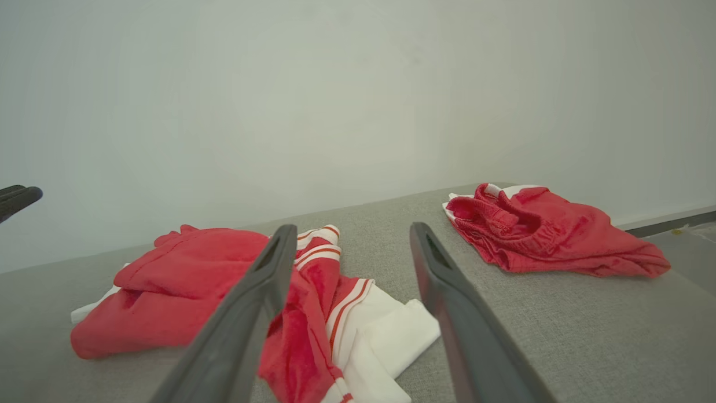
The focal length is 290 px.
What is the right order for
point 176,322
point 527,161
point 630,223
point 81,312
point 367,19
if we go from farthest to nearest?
point 630,223
point 527,161
point 367,19
point 81,312
point 176,322

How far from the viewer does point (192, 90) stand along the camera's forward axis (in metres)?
0.55

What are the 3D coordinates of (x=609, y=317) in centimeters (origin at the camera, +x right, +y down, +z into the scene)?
(20.1, 9.2, 20.7)

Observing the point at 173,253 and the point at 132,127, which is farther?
the point at 132,127

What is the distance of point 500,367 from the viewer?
5.7cm

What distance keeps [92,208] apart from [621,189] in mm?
1223

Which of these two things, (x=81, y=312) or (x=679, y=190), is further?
(x=679, y=190)

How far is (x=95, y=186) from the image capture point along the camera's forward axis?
59.6cm

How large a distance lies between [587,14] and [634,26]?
0.10m

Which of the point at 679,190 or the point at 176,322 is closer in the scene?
the point at 176,322

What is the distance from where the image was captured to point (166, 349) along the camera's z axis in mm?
235

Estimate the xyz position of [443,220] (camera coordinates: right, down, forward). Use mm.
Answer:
(114, 26, 372)

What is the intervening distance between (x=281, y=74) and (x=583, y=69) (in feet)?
1.95

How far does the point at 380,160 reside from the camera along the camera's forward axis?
0.61 m

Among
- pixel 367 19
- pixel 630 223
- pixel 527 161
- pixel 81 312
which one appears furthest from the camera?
pixel 630 223

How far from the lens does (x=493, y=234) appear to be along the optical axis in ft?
0.93

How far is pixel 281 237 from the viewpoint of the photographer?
0.10 meters

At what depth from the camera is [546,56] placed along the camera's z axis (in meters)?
0.55

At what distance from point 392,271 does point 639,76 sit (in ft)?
2.29

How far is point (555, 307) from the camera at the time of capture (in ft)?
0.73

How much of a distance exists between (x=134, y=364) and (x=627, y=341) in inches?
15.43

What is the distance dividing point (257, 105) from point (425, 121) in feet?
1.09

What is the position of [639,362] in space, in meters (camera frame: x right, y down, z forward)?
(0.194, 0.110, 0.172)
